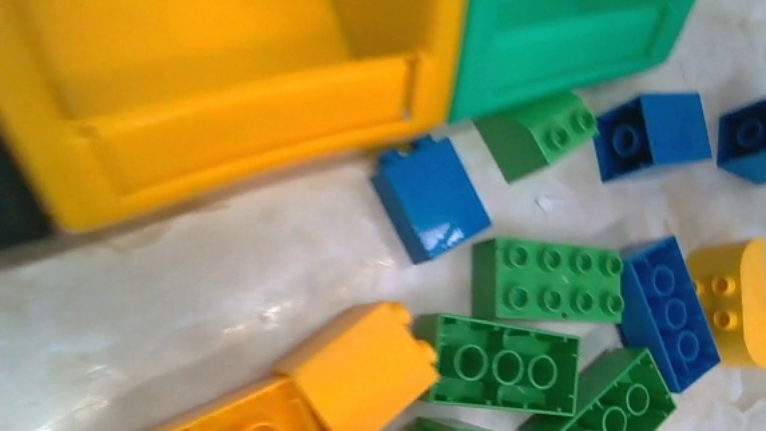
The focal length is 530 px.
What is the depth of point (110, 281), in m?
0.164
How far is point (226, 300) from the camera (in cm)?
17.8
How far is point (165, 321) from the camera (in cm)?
16.9
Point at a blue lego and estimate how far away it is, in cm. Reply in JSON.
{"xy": [435, 209], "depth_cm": 19.6}
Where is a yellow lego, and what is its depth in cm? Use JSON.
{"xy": [364, 367], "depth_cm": 16.3}
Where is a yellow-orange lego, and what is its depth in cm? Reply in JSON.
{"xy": [729, 272], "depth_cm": 24.6}
